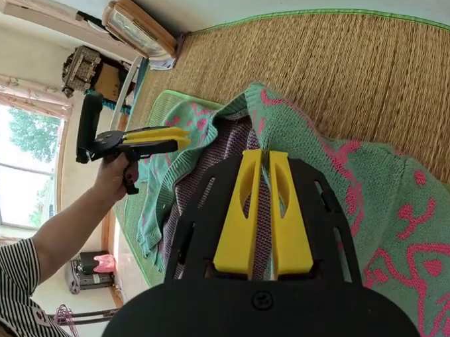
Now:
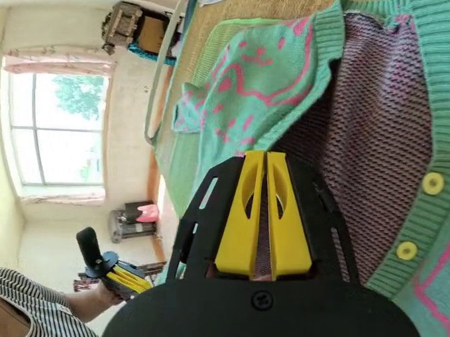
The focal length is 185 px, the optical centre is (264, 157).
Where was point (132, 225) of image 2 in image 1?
[89, 276]
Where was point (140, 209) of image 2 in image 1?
[96, 259]
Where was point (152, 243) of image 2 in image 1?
[110, 294]
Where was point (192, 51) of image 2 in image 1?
[143, 108]
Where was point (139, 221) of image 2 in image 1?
[96, 271]
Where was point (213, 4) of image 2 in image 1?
[159, 71]
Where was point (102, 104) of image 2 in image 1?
[56, 146]
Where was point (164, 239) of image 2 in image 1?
[123, 290]
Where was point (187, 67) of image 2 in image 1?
[139, 124]
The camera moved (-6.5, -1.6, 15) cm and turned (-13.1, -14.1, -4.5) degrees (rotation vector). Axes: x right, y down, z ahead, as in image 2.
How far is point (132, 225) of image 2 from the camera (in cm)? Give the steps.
Match in image 1: (89, 276)
Lens distortion: too large to triangulate
Depth by eye ≈ 299.6 cm
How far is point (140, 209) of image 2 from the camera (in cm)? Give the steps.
Match in image 1: (96, 259)
Lens distortion: too large to triangulate
Depth by eye ≈ 290.2 cm
